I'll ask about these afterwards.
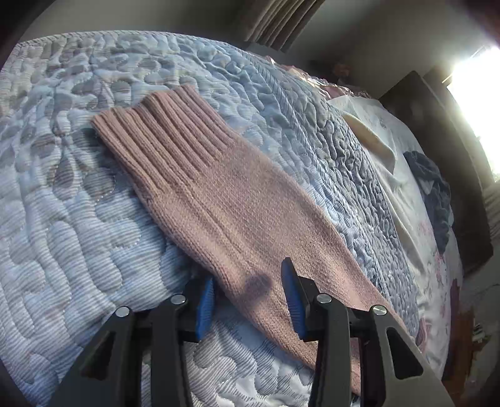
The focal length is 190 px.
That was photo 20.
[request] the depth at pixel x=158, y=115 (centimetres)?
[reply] approx. 11.1 cm
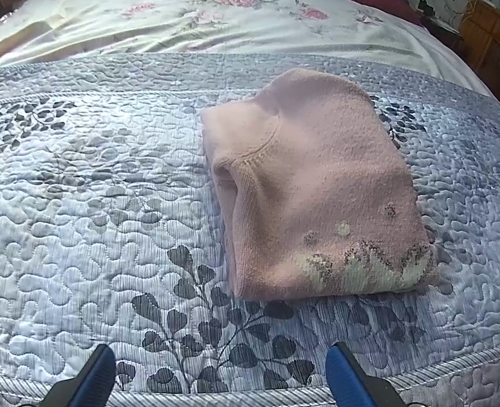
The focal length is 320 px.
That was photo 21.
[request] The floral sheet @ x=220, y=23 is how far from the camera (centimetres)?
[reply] approx. 78.2 cm
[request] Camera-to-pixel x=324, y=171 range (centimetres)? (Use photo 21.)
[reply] approx. 32.3 cm
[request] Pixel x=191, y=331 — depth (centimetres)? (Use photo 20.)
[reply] approx. 6.2 cm
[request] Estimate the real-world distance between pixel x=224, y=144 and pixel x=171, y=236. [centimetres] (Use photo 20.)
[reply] approx. 8.2 cm
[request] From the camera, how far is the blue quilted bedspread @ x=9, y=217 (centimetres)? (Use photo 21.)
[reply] approx. 30.1 cm
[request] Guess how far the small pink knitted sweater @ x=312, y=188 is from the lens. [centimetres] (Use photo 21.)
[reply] approx. 31.3 cm
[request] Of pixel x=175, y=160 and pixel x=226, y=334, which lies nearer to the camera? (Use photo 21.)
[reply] pixel x=226, y=334
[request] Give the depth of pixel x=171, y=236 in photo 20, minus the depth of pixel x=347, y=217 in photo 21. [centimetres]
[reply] -19.9 cm
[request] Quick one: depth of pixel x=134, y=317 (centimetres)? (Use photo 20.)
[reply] approx. 6.2 cm
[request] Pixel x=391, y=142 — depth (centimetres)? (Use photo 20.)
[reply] approx. 61.1 cm
